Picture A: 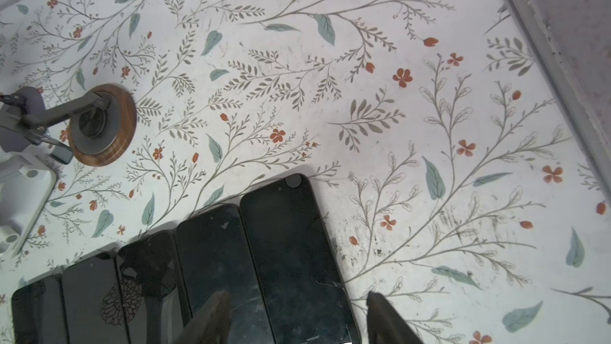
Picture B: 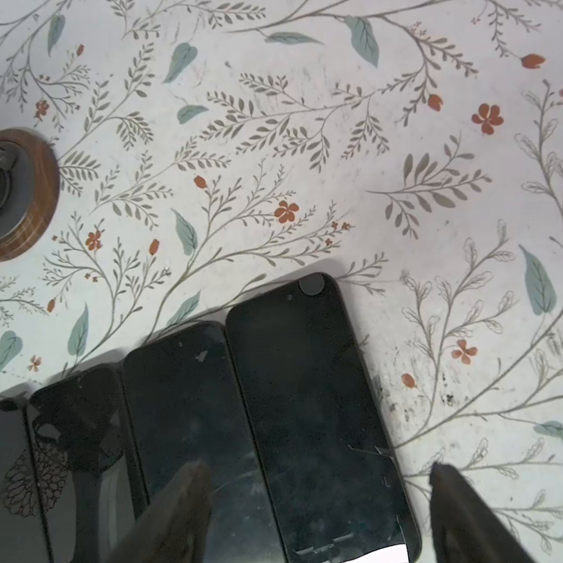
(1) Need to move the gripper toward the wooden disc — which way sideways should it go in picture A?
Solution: left
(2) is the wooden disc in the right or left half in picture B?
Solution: left
